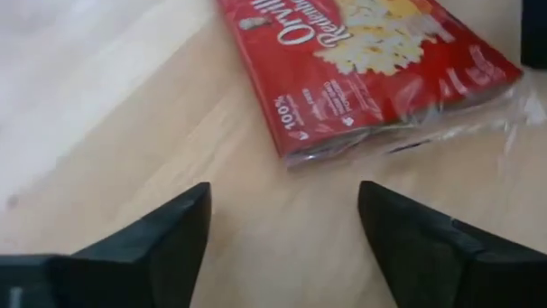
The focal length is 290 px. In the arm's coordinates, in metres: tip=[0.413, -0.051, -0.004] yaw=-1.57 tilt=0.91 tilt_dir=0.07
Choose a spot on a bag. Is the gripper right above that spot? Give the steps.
Bag: pixel (366, 56)
Where the gripper would land: (287, 203)
Gap right in the picture ≈ 0.038 m
Gap up in the picture ≈ 0.063 m
Picture right, in the arm's axes = (cos(yaw), sin(yaw)) = (cos(-1.57), sin(-1.57)) = (0.001, -1.000)
Picture up, in the arm's axes = (-sin(yaw), cos(yaw)) = (1.000, 0.001)
Move = gap right × picture right + gap up × picture up = 0.038 × (0.001, -1.000) + 0.063 × (1.000, 0.001) = (0.063, -0.038) m
Target = tip + move = (0.413, -0.051) + (0.063, -0.038) = (0.476, -0.089) m
Distance to move = √(0.063² + (-0.038)²) = 0.074 m
Lined up (within 0.02 m)? 0.074 ≥ 0.02, so no
